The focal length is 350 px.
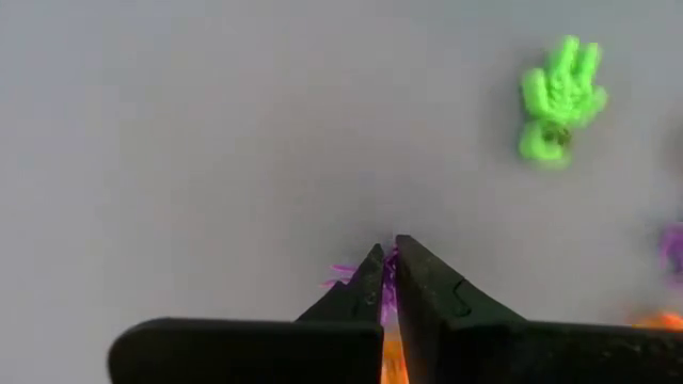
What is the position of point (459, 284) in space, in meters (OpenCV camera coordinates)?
(0.024, 0.019, 0.073)

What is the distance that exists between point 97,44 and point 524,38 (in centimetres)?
13.4

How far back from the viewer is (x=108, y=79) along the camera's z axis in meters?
0.110

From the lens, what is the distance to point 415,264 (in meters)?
0.084

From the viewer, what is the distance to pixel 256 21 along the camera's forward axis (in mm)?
107

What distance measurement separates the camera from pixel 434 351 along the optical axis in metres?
0.062

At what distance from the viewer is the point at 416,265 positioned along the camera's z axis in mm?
83

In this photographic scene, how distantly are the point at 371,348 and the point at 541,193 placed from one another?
95 mm

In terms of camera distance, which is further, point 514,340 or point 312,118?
point 312,118

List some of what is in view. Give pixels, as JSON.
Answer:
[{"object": "thin purple trinket", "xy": [344, 274]}]

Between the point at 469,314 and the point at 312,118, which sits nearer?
the point at 469,314

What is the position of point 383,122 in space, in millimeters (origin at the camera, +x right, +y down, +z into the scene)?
(12, -23, 108)

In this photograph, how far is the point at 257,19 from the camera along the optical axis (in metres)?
0.107

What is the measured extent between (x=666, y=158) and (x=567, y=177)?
0.030 metres

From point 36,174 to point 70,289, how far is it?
4.0 cm

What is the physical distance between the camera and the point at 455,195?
109 mm

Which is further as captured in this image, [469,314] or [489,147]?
[489,147]

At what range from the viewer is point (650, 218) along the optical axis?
0.107 m
